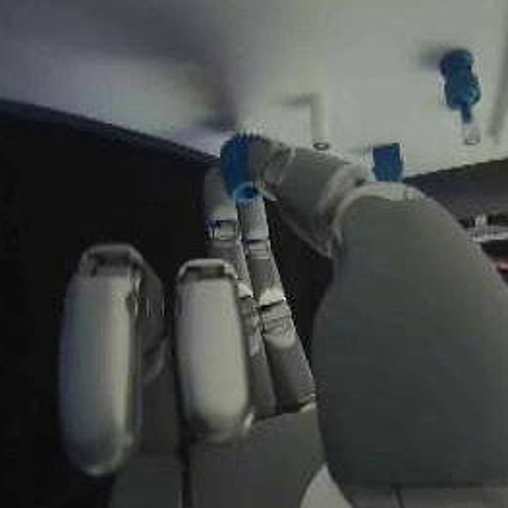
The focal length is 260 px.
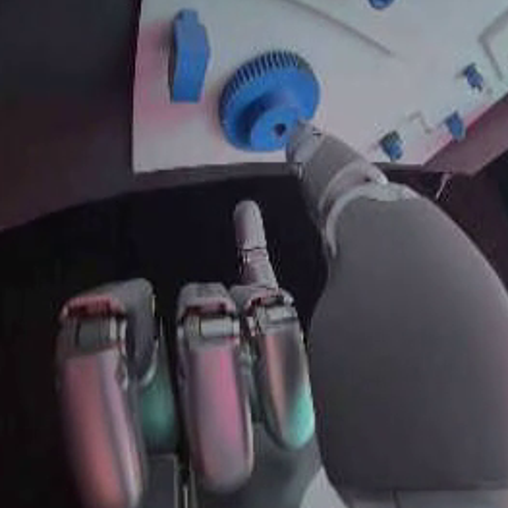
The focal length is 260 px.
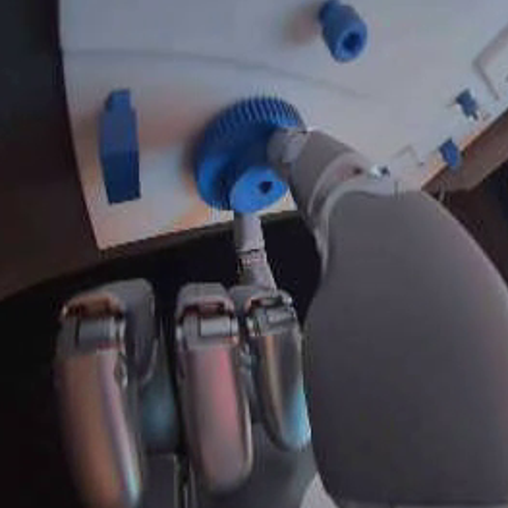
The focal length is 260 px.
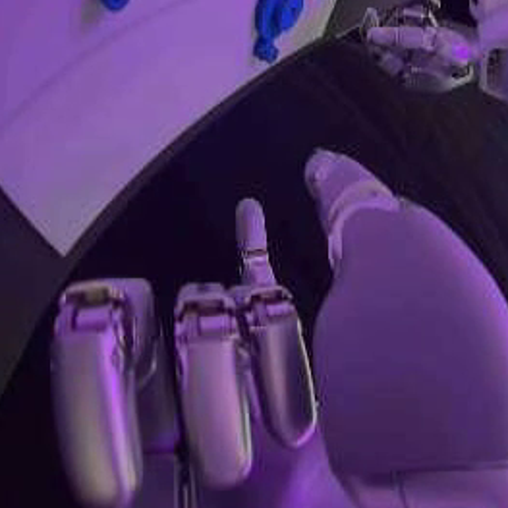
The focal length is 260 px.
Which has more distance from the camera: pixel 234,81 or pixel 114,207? Pixel 234,81
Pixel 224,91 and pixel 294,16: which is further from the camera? Pixel 224,91
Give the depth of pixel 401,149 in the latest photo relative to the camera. 837 mm
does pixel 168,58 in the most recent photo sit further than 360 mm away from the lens No
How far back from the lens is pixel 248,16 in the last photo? 198 mm
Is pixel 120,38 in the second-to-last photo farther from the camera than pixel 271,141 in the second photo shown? No
